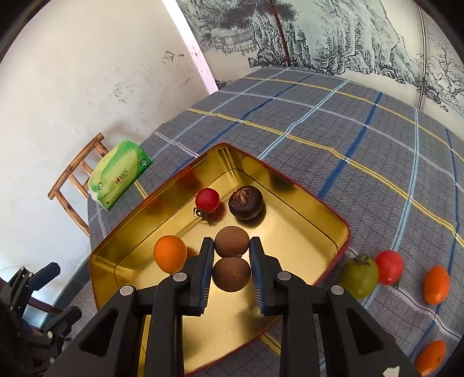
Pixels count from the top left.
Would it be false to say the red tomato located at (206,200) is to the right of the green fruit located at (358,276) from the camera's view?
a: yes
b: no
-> a
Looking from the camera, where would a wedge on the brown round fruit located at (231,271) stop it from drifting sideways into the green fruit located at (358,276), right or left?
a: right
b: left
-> a
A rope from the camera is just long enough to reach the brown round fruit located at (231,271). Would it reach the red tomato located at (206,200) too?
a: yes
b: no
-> b
